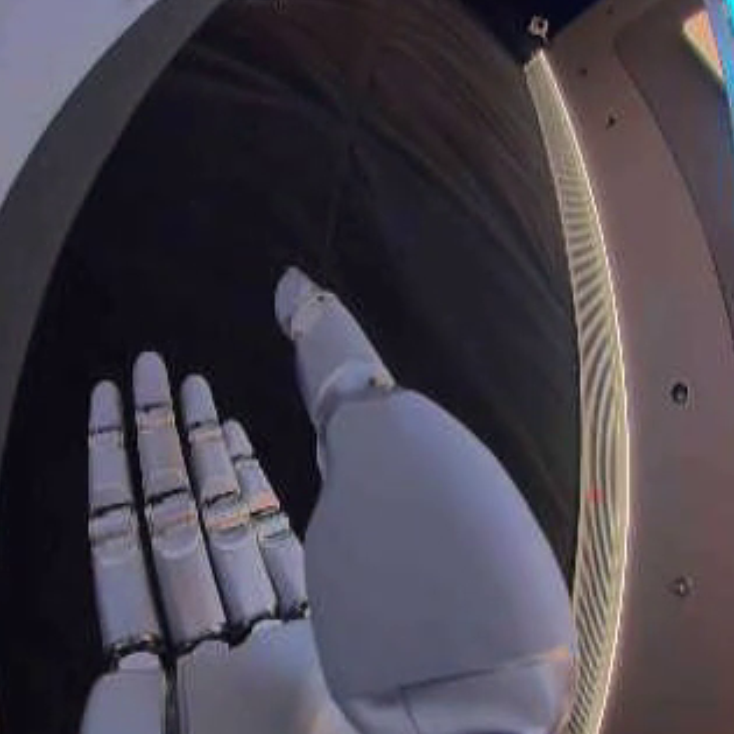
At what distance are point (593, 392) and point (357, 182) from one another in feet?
4.137

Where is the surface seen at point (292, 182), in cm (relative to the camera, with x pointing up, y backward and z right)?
(38.5, -75.4, -18.2)

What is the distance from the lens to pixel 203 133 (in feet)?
2.099

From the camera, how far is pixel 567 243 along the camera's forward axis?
1614mm

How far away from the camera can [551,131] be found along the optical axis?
1.854 meters

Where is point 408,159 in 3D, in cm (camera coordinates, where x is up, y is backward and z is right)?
(57.0, -100.6, 15.0)

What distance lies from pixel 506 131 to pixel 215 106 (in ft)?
4.944

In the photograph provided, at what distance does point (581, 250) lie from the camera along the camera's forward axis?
1.547m

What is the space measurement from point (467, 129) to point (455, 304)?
30.60 inches

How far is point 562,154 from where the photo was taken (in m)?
1.754

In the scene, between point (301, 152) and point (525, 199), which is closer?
point (301, 152)

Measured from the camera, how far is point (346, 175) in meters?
0.851

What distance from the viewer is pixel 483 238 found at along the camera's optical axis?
3.763 feet

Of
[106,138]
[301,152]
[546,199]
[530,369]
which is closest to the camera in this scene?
[106,138]

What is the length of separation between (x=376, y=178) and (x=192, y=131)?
1.718 feet

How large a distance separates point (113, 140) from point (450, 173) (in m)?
1.135

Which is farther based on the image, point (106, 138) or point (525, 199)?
point (525, 199)

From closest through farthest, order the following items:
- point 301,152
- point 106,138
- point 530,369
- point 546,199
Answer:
point 106,138 < point 301,152 < point 530,369 < point 546,199

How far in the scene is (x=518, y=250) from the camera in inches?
50.56

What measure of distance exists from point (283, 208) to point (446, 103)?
97.5cm

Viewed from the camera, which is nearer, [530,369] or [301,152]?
[301,152]

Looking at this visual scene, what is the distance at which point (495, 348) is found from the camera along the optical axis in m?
1.059

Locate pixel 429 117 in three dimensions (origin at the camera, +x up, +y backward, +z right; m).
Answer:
(0.803, -1.127, 0.261)
